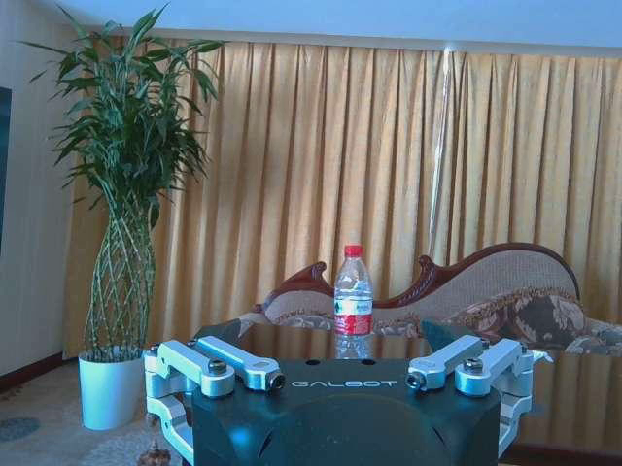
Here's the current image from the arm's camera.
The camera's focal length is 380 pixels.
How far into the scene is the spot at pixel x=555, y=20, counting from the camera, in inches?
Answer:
82 in.
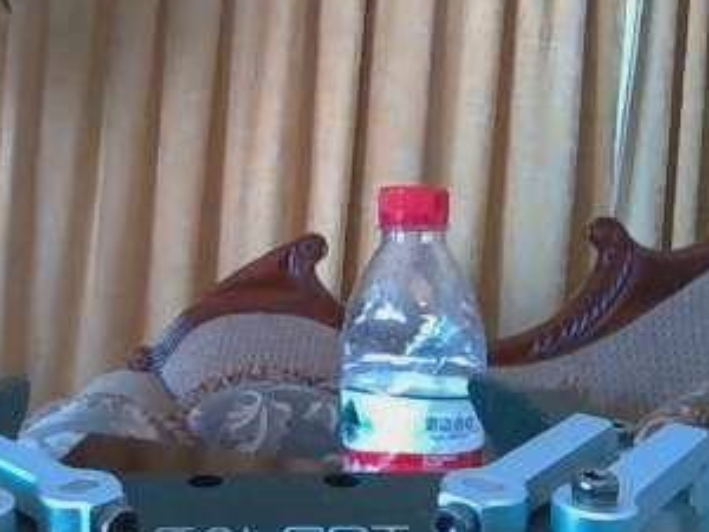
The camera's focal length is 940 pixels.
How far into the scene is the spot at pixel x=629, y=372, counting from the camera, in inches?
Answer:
72 in.
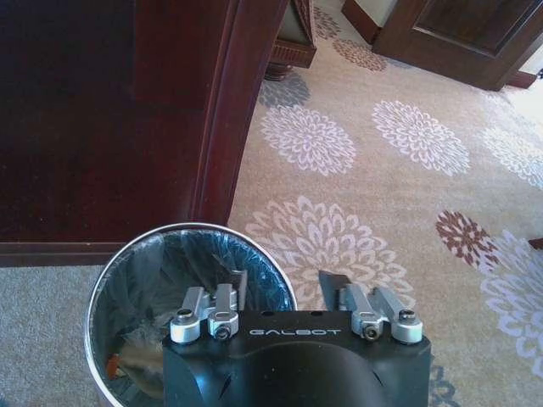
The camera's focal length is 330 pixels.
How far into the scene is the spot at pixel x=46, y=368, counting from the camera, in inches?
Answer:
19 in.
